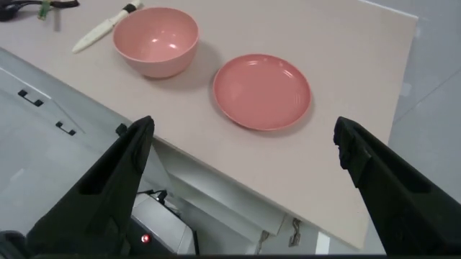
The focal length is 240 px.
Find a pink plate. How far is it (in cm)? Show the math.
Position in the image: (261, 89)
Opposite edges: (214, 92), (310, 92)
Apparent size = 310 - 214 = 96 px
Real size: about 16.6 cm
Depth = focal length * real size / apparent size = 240 * 16.6 / 96 = 41.5 cm
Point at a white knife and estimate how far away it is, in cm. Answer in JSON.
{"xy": [98, 32], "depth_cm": 48.8}
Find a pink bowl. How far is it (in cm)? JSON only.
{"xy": [155, 34], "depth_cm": 45.6}
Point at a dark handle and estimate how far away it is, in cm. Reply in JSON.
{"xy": [23, 93], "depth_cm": 87.3}
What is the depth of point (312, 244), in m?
0.325
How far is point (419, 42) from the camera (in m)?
0.605
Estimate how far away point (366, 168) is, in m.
0.095
